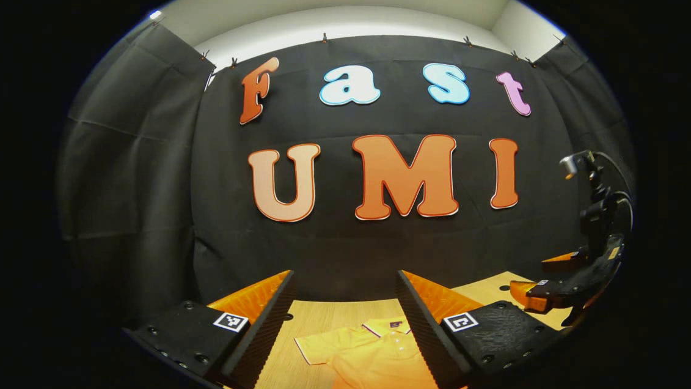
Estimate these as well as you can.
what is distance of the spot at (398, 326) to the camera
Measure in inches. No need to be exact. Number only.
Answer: 18
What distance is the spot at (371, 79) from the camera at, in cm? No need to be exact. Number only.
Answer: 67
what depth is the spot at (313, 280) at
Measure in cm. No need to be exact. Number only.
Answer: 68
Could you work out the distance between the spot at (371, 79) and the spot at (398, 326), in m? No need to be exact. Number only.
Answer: 1.02
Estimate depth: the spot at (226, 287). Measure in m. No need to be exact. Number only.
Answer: 0.63
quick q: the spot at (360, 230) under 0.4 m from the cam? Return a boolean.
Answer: False
